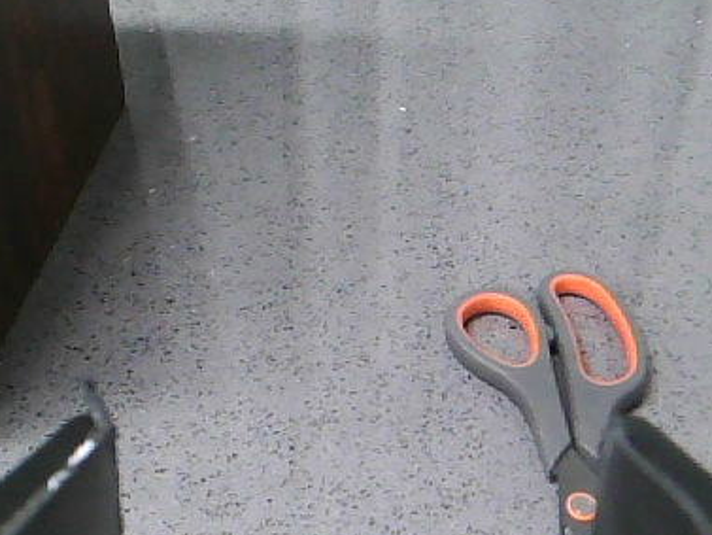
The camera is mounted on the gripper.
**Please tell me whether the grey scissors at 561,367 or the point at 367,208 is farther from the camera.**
the point at 367,208

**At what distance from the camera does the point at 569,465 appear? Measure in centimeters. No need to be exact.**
roughly 33 cm

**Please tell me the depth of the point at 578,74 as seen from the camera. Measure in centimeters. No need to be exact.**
roughly 55 cm

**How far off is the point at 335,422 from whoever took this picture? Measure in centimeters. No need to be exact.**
roughly 35 cm

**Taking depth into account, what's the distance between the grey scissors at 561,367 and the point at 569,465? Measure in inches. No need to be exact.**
roughly 2 in

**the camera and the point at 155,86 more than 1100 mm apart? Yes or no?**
no

